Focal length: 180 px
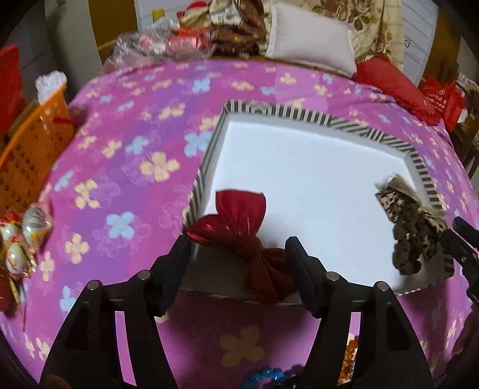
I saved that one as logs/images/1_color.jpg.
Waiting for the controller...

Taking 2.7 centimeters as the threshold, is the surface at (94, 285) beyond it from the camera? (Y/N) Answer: Y
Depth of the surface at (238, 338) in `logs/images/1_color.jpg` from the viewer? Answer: Roughly 12 centimeters
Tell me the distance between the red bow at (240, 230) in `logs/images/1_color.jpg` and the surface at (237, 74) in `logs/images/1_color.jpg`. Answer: Roughly 39 centimeters
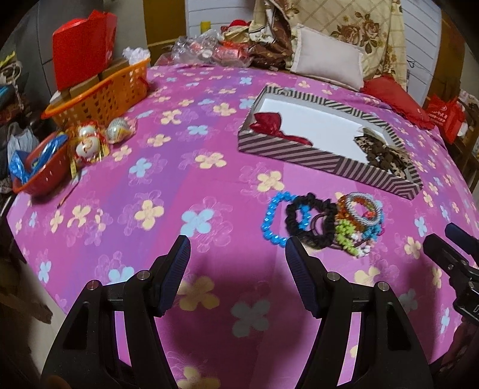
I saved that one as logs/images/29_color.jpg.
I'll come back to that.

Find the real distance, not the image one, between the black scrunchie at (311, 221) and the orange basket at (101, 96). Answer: Roughly 46 centimeters
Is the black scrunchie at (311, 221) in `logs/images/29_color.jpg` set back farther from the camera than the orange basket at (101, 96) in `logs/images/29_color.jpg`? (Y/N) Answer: N
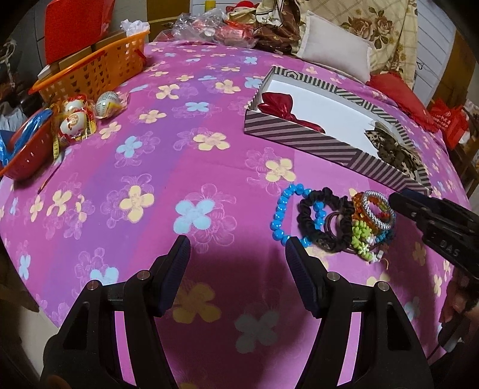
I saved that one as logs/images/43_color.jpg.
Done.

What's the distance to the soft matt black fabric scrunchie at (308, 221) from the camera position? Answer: Roughly 16 centimeters
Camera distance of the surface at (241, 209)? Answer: Roughly 17 centimeters
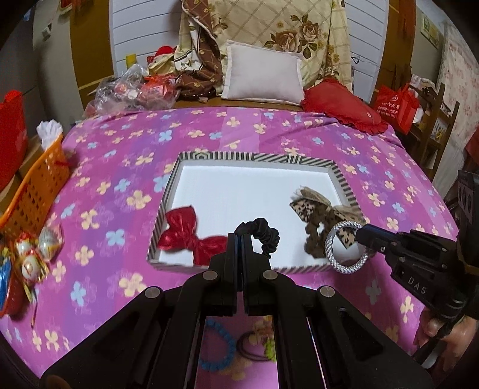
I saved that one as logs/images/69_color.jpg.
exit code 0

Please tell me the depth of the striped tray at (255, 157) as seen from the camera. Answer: Roughly 36 centimeters
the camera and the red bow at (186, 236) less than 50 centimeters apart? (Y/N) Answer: Y
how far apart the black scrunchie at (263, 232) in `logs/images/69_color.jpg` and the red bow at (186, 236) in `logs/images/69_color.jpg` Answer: Roughly 14 centimeters
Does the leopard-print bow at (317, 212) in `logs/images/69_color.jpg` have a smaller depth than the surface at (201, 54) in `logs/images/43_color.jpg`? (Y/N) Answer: Y
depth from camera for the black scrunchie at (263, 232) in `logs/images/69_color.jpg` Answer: Roughly 14 centimeters
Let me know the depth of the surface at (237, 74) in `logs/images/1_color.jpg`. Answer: Roughly 37 centimeters
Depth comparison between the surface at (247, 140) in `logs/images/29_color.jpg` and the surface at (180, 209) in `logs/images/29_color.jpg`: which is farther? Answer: The surface at (247, 140) in `logs/images/29_color.jpg`
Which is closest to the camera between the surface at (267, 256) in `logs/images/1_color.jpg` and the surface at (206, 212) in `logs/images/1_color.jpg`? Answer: The surface at (267, 256) in `logs/images/1_color.jpg`
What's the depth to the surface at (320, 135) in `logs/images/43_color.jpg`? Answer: Roughly 19 centimeters
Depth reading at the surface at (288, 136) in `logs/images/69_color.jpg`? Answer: Roughly 48 centimeters
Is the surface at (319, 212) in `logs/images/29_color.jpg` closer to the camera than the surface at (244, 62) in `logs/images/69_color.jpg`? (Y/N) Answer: Y
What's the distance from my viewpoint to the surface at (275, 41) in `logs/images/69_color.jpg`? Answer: Roughly 72 centimeters
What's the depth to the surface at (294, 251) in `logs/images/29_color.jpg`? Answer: Roughly 10 centimeters
